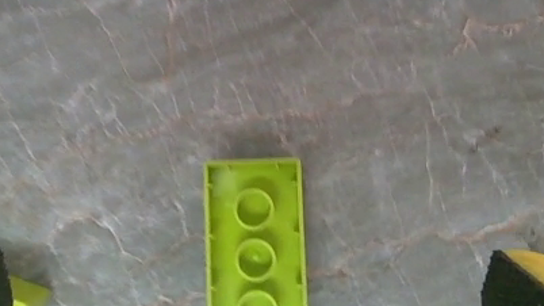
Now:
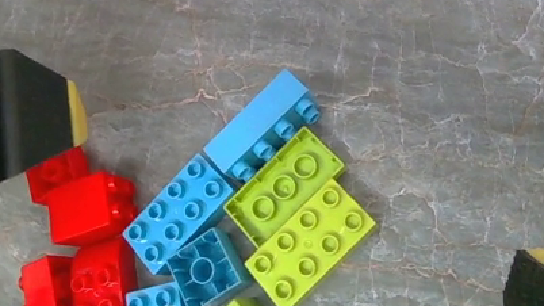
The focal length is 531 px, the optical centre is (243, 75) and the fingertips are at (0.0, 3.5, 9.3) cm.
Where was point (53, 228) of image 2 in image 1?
out of view
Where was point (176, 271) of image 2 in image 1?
out of view
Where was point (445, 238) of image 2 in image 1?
[139, 258]
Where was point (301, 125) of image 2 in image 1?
out of view
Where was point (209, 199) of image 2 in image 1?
out of view
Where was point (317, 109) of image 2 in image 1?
out of view
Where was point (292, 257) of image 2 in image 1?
out of view
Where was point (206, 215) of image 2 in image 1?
out of view
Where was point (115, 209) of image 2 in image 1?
out of view
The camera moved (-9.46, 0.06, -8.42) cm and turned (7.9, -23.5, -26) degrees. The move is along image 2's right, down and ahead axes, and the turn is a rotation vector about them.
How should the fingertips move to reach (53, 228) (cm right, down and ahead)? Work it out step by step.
Match in image 1: out of view, so can't triangulate
Depth ≈ 30.2 cm
Right of the camera = (x - centre x) × depth / focal length = (53 - 243) × 30.2 / 531 = -10.8 cm
Down from the camera = (y - centre y) × depth / focal length = (228 - 75) × 30.2 / 531 = 8.7 cm
Offset = (right, down, depth) - fingertips = (-10.8, 8.7, 30.2) - (0.0, 3.5, 9.3) = (-10.8, 5.2, 20.9) cm
Between the fingers? no
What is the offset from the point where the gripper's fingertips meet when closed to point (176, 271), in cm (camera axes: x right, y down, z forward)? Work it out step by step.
Match in image 1: out of view, so can't triangulate
Depth ≈ 28.0 cm
Right of the camera = (x - centre x) × depth / focal length = (176 - 243) × 28.0 / 531 = -3.5 cm
Down from the camera = (y - centre y) × depth / focal length = (271 - 75) × 28.0 / 531 = 10.3 cm
Offset = (right, down, depth) - fingertips = (-3.5, 10.3, 28.0) - (0.0, 3.5, 9.3) = (-3.5, 6.8, 18.7) cm
Between the fingers? no
